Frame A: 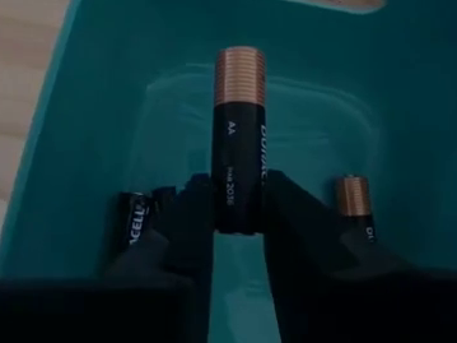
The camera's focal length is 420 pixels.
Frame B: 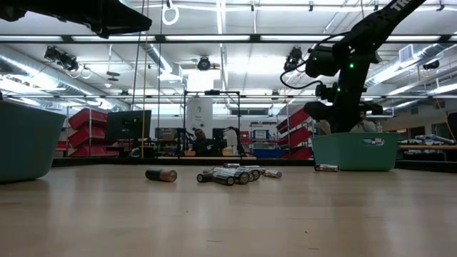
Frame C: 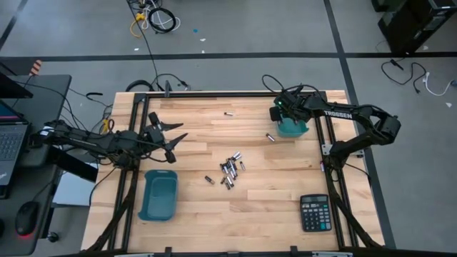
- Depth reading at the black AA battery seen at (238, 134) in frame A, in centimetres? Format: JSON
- {"answer_cm": 10.3}
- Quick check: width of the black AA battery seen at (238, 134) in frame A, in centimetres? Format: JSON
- {"answer_cm": 1.3}
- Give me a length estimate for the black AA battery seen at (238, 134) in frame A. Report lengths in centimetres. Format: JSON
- {"answer_cm": 4.8}
